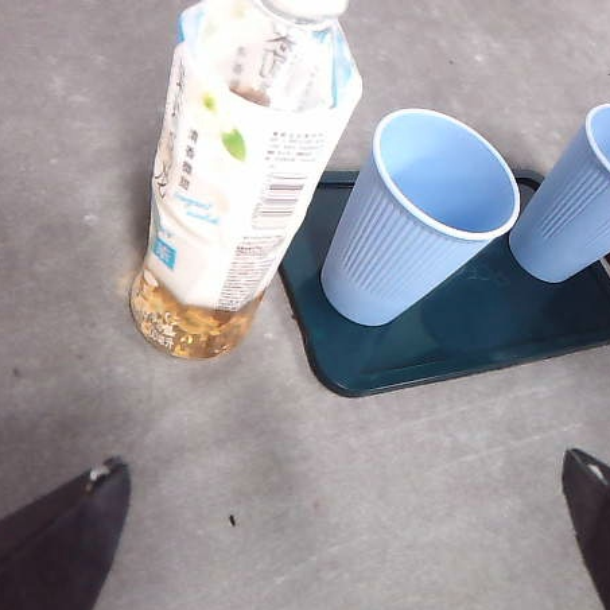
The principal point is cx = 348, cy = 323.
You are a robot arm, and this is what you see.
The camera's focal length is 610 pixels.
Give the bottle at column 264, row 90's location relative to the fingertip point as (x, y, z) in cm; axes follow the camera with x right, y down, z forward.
(-2.9, -10.9, 8.7)
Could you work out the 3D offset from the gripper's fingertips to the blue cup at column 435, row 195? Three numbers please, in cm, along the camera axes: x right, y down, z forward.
(5.2, -10.7, 24.7)
